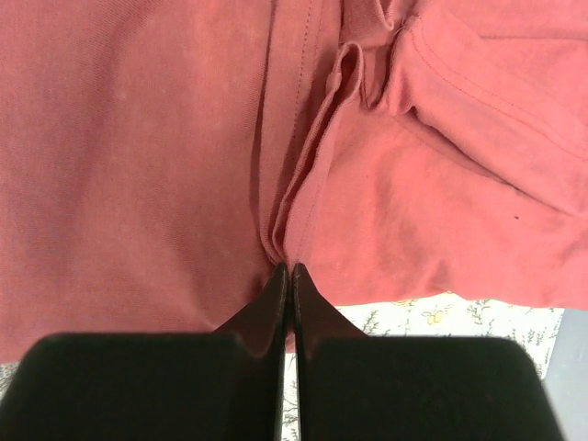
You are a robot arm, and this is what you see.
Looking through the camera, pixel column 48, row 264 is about 14.1 cm away.
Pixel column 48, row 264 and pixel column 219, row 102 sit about 9.4 cm from each other.
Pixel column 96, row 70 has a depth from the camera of 13.2 cm.
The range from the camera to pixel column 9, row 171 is 13.0 cm.
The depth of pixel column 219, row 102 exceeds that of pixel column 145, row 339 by 11.5 cm.
